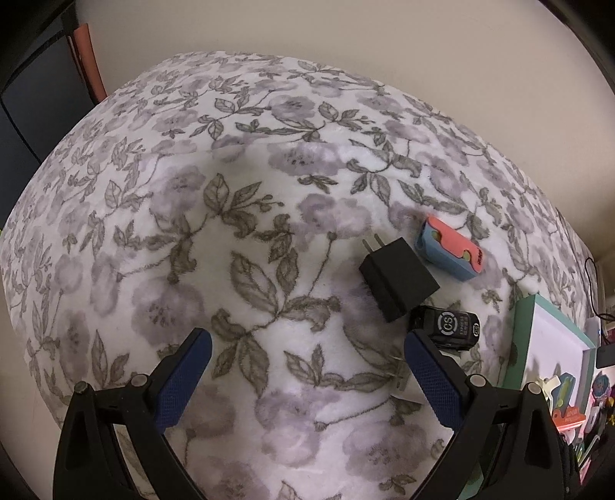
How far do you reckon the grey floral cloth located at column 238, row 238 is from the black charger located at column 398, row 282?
5.1 inches
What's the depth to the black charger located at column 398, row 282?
6.2 inches
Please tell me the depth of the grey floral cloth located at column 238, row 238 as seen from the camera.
7.5 inches
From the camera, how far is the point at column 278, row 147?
8.7 inches
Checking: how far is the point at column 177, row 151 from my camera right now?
8.9 inches
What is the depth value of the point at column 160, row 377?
2.6 inches
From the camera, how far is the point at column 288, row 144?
8.8 inches
